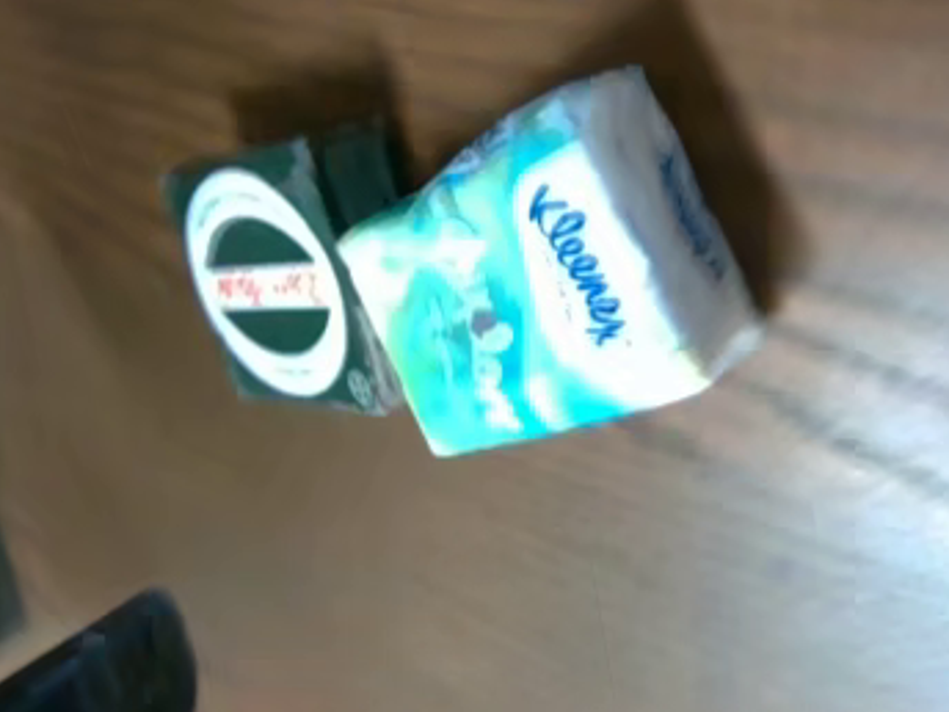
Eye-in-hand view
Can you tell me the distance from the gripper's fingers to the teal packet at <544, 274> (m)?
Around 0.069m to the teal packet at <544, 274>.
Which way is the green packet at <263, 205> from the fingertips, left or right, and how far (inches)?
I'd say 2.8in to the left.
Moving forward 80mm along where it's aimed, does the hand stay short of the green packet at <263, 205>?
yes
